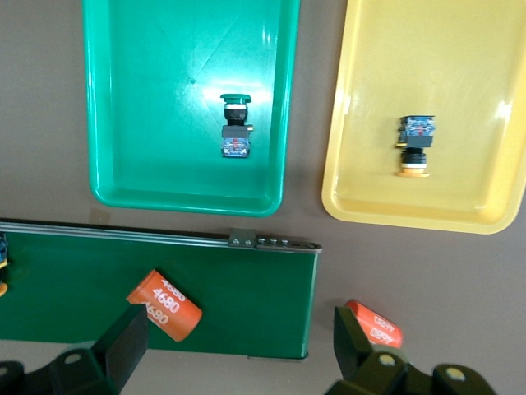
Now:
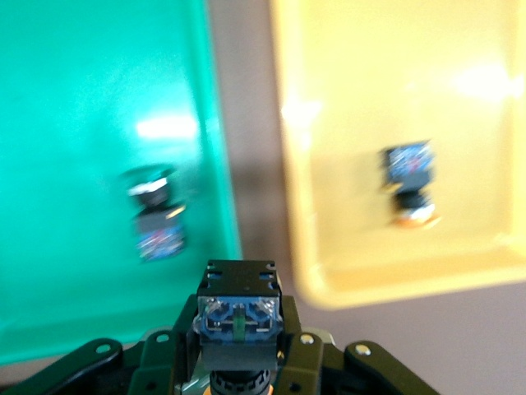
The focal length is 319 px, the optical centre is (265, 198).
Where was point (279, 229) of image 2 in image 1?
[314, 159]
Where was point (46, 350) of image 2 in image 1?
[144, 205]
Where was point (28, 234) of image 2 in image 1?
[146, 125]
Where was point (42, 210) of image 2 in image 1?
[159, 111]
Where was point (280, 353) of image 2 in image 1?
moved
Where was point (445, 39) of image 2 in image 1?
[466, 45]
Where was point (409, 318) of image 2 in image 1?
[394, 248]
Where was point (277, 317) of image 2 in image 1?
moved
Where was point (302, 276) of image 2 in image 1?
[323, 194]
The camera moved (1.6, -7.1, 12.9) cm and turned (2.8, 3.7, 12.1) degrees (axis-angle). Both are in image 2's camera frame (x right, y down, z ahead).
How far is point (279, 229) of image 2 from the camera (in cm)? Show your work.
Same point in image 1: (314, 159)
Lens distortion: small
Without the rotation = (314, 159) rotated by (-2.8, -3.7, -12.1) degrees = (286, 168)
Parallax in y = 168 − 229 = -61 px
Pixels from centre = 168 − 198 = -30 px
Depth = (focal length × move down − pixels from centre × move ahead) / parallax = (319 × (-7.1) − (-30) × 12.9) / (-61) = (-2264.9 − (-387)) / (-61) = -1877.9 / (-61) = 30.8 cm
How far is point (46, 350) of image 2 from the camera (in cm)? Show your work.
Same point in image 1: (144, 205)
Lens distortion: small
Without the rotation = (144, 205) rotated by (-2.8, -3.7, -12.1) degrees = (125, 249)
Parallax in y = 249 − 350 = -101 px
Pixels from centre = 249 − 198 = 51 px
Depth = (focal length × move down − pixels from centre × move ahead) / parallax = (319 × (-7.1) − 51 × 12.9) / (-101) = (-2264.9 − 657.9) / (-101) = -2922.8 / (-101) = 28.9 cm
